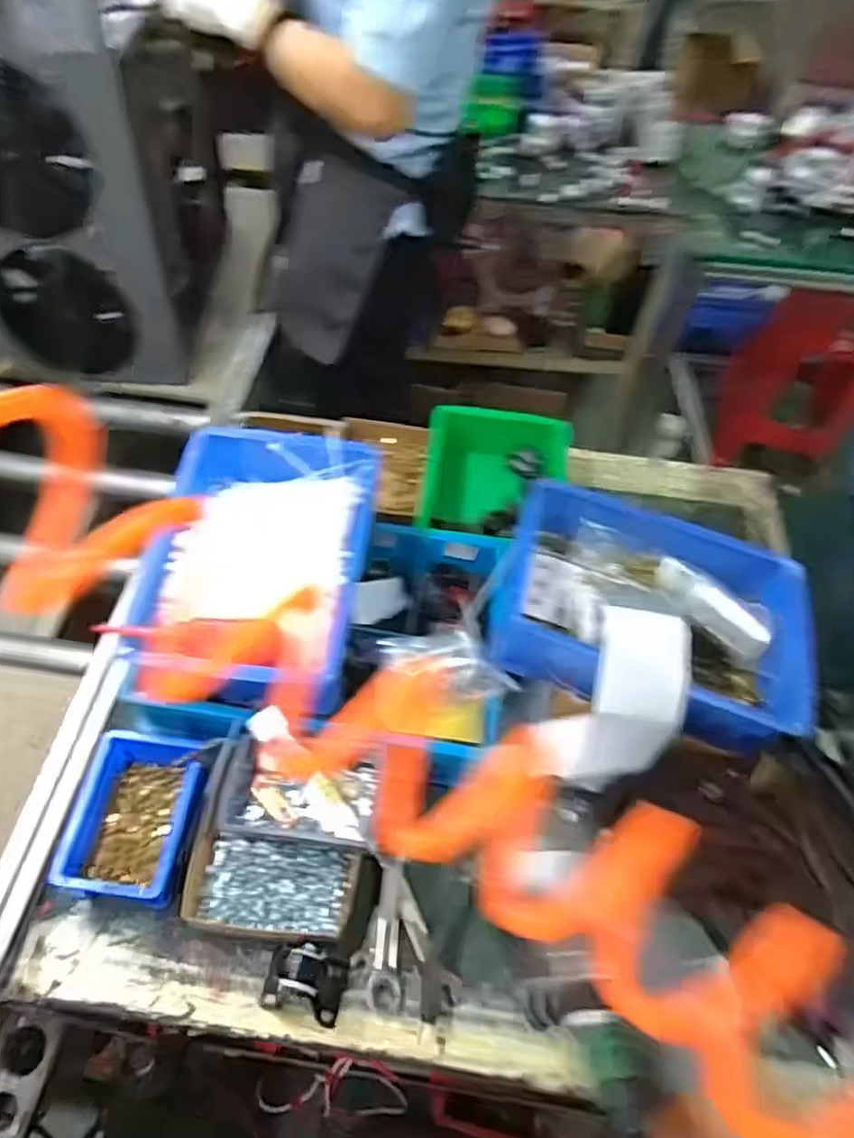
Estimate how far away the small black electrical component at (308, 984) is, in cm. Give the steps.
Endpoints: (269, 964), (346, 988)
True size: about 6.7 cm
Size in pixels = sqrt((346 - 269)^2 + (988 - 964)^2) = 81 px
Focal length: about 690 px
Distance = focal length * true size / size in pixels = 690 * 6.7 / 81 = 57.1 cm
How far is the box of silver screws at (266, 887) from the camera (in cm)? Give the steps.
Endpoints: (183, 886), (376, 901)
True size: about 17.5 cm
Size in pixels = sqrt((376 - 183)^2 + (901 - 886)^2) = 194 px
Distance = focal length * true size / size in pixels = 690 * 17.5 / 194 = 62.2 cm
